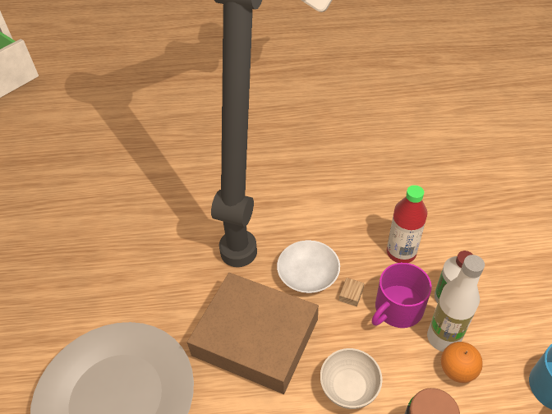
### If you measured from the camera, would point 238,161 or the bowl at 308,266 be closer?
Point 238,161 is in front.

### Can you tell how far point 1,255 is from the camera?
45.5 inches.

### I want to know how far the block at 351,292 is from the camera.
I'd estimate 41.2 inches.

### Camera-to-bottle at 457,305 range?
Approximately 34.6 inches.

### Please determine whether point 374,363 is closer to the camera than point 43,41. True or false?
True

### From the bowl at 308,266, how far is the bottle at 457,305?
~12.6 inches

